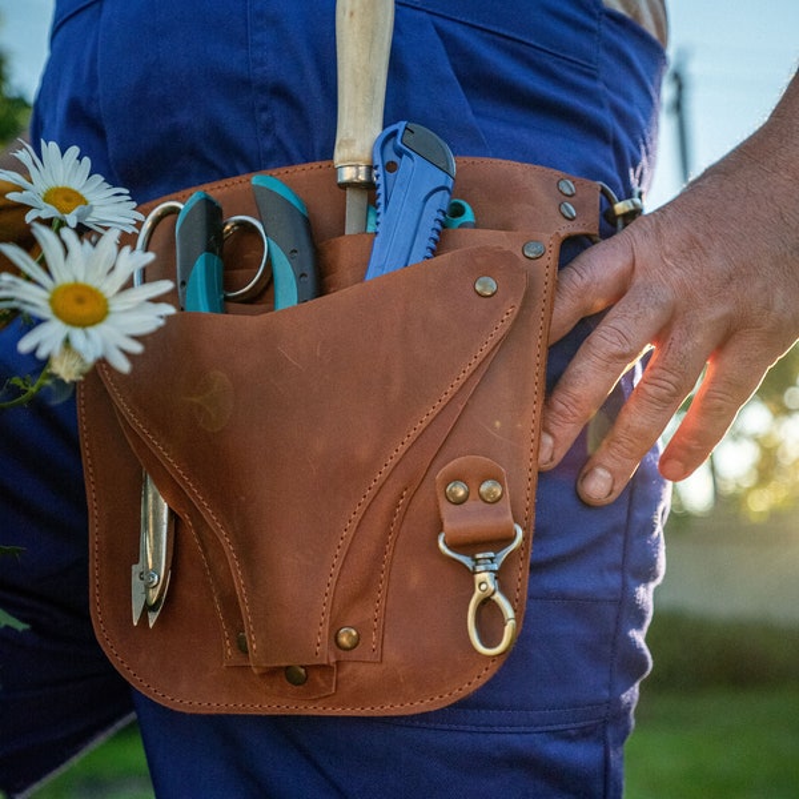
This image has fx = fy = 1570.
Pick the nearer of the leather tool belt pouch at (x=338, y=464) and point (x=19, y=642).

The leather tool belt pouch at (x=338, y=464) is closer to the camera.

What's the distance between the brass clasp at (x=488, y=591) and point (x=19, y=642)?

Best guess: 11.3 inches.

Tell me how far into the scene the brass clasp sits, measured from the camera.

Around 26.2 inches.

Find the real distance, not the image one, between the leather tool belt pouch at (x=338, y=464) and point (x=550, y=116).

It comes to 8.7 inches.

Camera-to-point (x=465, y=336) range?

It's roughly 27.0 inches from the lens.

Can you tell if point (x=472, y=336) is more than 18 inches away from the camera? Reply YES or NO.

YES

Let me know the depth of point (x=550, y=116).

Around 30.7 inches.

